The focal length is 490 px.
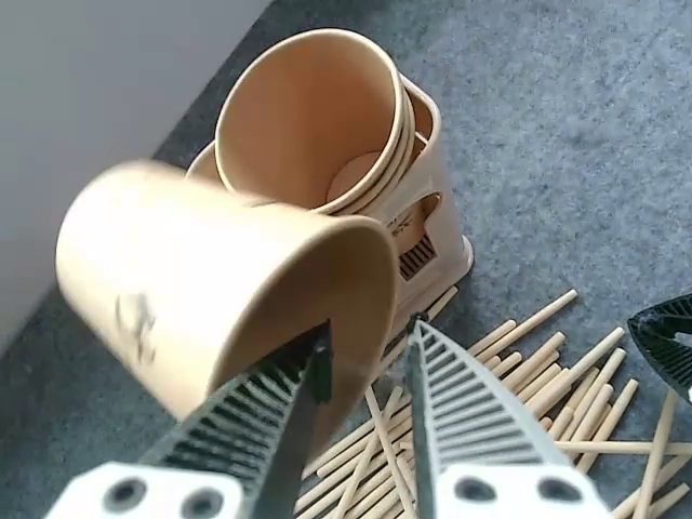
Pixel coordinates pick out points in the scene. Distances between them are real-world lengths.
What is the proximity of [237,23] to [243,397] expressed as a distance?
1.405 feet

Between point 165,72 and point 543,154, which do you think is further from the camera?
point 165,72

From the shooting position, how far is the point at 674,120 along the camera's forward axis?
306 millimetres

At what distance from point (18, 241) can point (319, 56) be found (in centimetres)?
33.8

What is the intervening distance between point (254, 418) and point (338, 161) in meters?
0.18

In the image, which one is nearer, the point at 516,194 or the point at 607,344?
the point at 607,344

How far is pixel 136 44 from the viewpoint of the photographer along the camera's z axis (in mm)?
390

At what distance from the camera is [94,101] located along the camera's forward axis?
0.39 metres

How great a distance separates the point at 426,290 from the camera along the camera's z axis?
304mm

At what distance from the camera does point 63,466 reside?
0.38 metres

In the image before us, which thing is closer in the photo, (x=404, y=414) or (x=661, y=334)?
(x=661, y=334)

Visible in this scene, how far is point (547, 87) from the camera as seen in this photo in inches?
13.44

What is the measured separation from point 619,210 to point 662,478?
0.15 metres

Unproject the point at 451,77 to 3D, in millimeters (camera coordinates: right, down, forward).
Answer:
(80, -137, 370)

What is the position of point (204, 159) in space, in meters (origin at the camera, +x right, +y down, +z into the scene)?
(-0.061, -0.043, 0.212)

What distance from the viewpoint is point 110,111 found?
403mm

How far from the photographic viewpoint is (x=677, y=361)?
0.692 feet

